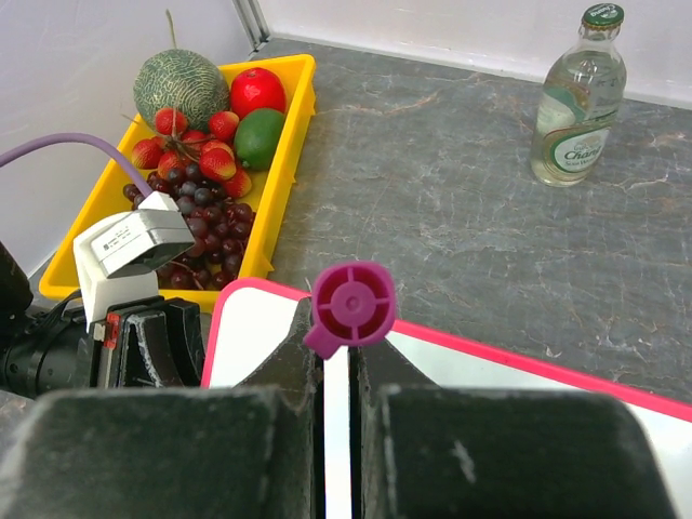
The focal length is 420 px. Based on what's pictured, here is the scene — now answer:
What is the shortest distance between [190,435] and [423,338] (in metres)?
0.186

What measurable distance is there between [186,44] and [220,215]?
0.400 metres

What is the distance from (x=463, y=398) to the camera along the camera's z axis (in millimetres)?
35

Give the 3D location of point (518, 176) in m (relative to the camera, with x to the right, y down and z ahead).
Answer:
(0.190, -0.091, 0.458)

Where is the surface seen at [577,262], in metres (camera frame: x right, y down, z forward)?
(0.218, 0.002, 0.391)

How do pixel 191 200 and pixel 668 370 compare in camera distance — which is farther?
pixel 191 200

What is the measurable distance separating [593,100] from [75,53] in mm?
626

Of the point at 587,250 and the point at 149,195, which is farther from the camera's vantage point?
the point at 587,250

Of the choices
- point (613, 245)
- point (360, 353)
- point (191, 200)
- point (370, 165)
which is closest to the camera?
point (360, 353)

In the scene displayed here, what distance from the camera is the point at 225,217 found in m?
0.464

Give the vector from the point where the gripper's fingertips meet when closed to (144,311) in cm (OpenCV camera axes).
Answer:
(-12.0, 1.3, 10.8)

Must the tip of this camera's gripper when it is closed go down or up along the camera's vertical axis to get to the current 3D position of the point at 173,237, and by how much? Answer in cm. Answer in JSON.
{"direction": "up", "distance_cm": 3.2}

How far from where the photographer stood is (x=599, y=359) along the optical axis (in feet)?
1.124

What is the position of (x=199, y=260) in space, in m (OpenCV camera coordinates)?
(-0.148, 0.000, 0.431)

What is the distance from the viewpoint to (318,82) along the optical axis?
2.068 ft

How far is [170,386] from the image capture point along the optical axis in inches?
9.62

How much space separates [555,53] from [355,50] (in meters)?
0.289

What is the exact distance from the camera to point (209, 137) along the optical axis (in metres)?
0.526

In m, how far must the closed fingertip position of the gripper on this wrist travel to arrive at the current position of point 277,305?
0.102

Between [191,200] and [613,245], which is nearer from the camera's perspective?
[613,245]

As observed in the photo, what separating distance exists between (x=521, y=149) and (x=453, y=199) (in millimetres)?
102

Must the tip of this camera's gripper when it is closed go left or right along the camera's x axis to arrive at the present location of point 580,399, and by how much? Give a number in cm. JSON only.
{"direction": "right", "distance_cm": 2.2}

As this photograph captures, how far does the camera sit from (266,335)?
24.5cm

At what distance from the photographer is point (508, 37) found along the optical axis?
53.8 centimetres

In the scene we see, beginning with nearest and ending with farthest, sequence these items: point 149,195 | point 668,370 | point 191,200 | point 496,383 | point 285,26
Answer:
point 496,383 < point 149,195 < point 668,370 < point 191,200 < point 285,26

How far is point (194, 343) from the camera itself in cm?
27.6

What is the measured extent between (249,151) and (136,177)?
21.1 centimetres
